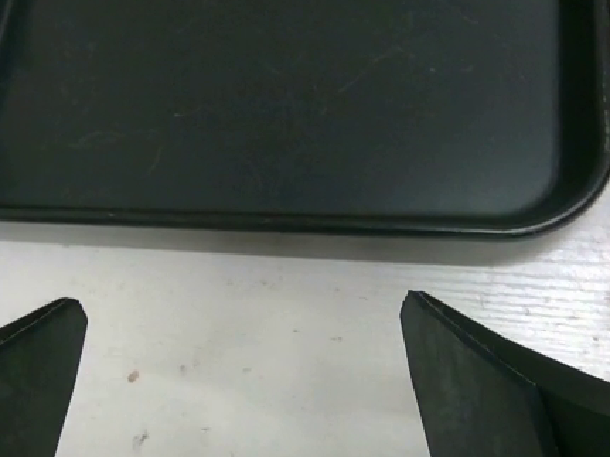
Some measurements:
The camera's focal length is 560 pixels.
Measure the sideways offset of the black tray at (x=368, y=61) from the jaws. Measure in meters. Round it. 0.06 meters right
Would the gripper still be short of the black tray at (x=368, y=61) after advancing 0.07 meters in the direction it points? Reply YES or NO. YES
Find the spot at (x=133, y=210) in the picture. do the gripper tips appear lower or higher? lower
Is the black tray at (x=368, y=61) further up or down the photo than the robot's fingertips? up
